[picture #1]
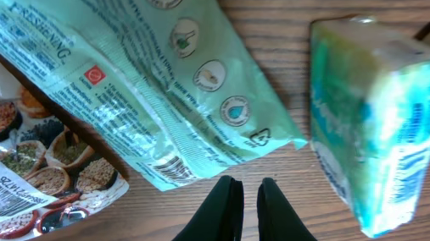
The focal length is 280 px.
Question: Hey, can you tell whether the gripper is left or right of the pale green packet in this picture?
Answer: right

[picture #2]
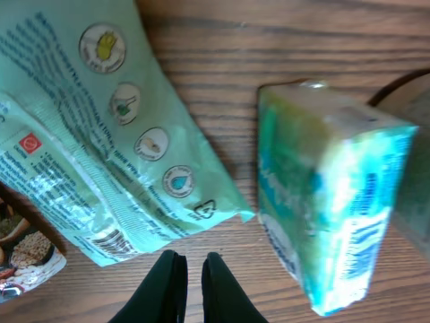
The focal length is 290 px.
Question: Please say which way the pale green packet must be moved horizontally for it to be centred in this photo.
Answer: right

